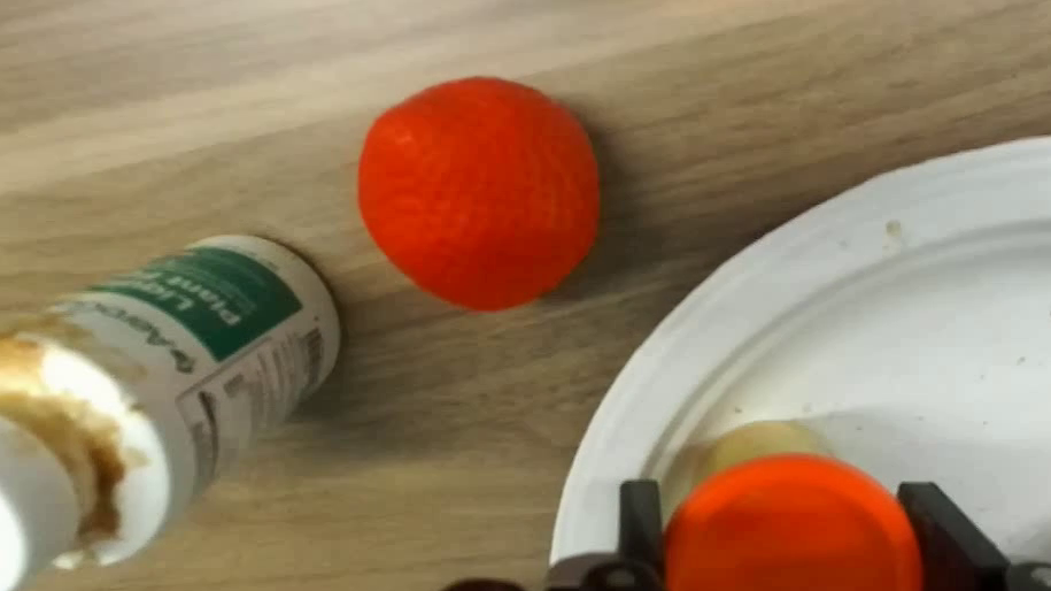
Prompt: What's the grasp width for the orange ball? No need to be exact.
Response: approximately 43 millimetres

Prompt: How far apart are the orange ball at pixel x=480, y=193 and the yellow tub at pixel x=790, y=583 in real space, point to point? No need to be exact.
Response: approximately 90 millimetres

